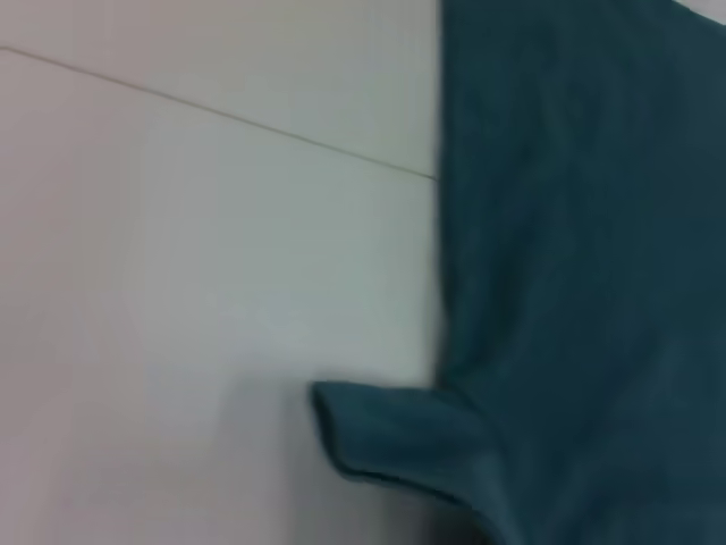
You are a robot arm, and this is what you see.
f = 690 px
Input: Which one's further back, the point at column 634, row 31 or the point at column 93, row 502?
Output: The point at column 634, row 31
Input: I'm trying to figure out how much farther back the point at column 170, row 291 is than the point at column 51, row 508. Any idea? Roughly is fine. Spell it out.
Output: Six centimetres
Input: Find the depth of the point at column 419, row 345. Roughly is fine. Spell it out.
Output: Thirty-three centimetres
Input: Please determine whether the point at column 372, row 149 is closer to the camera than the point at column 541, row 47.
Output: Yes
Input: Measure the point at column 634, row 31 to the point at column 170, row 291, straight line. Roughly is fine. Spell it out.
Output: Forty-four centimetres
